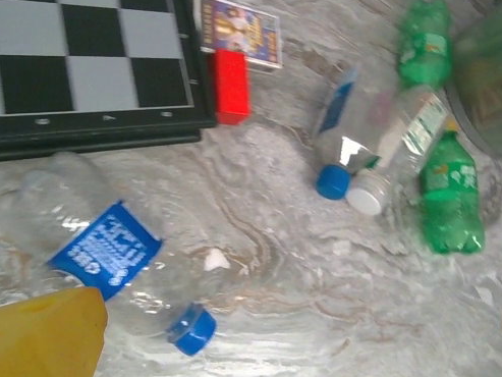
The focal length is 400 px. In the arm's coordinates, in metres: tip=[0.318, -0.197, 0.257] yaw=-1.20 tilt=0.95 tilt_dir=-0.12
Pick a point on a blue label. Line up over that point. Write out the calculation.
Blue label: at (105, 250)
Going straight down, the gripper lands at: (132, 307)
Offset right in the picture ≈ -0.022 m
Offset up in the picture ≈ 0.032 m
Picture right, in the arm's axes = (cos(yaw), sin(yaw)) = (cos(-1.20), sin(-1.20)) = (0.362, -0.932)
Picture up, in the arm's axes = (-sin(yaw), cos(yaw)) = (0.932, 0.362)
Move = offset right × picture right + offset up × picture up = -0.022 × (0.362, -0.932) + 0.032 × (0.932, 0.362) = (0.022, 0.032) m
Target = tip + move = (0.318, -0.197) + (0.022, 0.032) = (0.340, -0.165) m
Distance to move = √(0.022² + 0.032²) = 0.039 m
Lined up already (within 0.02 m)? 0.039 ≥ 0.02, so no
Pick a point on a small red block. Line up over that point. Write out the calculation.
Small red block: at (231, 87)
Going straight down, the gripper lands at: (132, 307)
Offset right in the picture ≈ 0.060 m
Offset up in the picture ≈ 0.178 m
Picture right, in the arm's axes = (cos(yaw), sin(yaw)) = (cos(-1.20), sin(-1.20)) = (0.362, -0.932)
Picture up, in the arm's axes = (-sin(yaw), cos(yaw)) = (0.932, 0.362)
Move = offset right × picture right + offset up × picture up = 0.060 × (0.362, -0.932) + 0.178 × (0.932, 0.362) = (0.188, 0.009) m
Target = tip + move = (0.318, -0.197) + (0.188, 0.009) = (0.506, -0.188) m
Distance to move = √(0.188² + 0.009²) = 0.188 m
Lined up already (within 0.02 m)? 0.188 ≥ 0.02, so no
